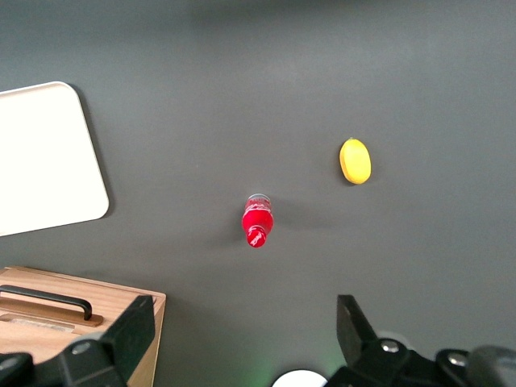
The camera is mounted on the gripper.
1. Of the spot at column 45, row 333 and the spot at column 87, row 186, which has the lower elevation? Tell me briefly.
The spot at column 87, row 186 is lower.
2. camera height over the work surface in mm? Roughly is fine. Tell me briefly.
The camera is at 597 millimetres.
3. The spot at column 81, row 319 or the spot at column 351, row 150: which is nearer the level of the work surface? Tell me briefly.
It's the spot at column 351, row 150.
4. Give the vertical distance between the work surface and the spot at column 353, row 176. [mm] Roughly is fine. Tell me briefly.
Its height is 36 millimetres.
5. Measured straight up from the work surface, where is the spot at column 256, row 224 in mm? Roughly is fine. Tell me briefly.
Its height is 165 millimetres.
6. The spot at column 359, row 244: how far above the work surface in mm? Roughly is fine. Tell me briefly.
It's 0 millimetres up.
